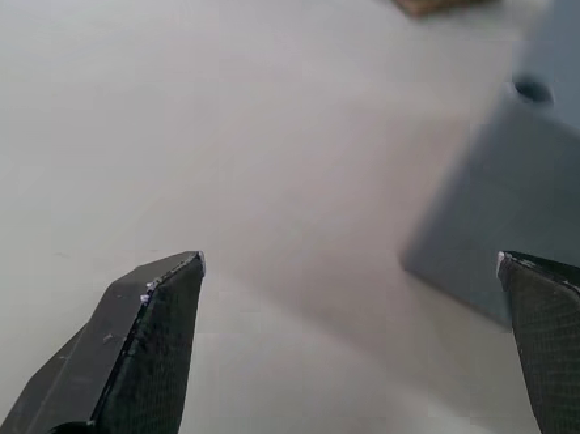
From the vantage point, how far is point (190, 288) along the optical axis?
9.1cm

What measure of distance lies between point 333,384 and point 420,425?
0.021 meters

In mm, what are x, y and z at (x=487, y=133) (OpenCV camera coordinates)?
(36, -15, 93)

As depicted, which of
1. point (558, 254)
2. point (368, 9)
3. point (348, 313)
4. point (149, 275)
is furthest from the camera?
point (368, 9)

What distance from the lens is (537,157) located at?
0.091m

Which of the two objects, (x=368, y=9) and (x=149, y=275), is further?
(x=368, y=9)

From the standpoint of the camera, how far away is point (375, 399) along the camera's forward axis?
0.111 metres

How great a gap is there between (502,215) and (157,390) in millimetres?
73

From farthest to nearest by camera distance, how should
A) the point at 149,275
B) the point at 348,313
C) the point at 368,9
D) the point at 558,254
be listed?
the point at 368,9 → the point at 348,313 → the point at 558,254 → the point at 149,275

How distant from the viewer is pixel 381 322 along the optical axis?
0.403ft

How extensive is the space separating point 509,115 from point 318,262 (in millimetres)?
59

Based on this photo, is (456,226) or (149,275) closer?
(149,275)

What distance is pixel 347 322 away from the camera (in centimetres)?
12.1

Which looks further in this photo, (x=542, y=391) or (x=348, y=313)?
(x=348, y=313)

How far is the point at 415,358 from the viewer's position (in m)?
0.119

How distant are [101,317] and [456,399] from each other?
0.268ft

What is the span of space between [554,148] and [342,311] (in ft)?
0.193

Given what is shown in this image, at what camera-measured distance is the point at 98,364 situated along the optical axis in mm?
62

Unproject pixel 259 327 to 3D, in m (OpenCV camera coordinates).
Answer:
(-0.007, 0.025, 0.115)

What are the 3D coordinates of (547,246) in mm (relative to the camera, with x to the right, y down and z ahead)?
(52, 6, 103)

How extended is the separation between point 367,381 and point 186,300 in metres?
0.049

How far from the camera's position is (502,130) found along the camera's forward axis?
91 millimetres

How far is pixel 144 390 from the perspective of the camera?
0.220 feet
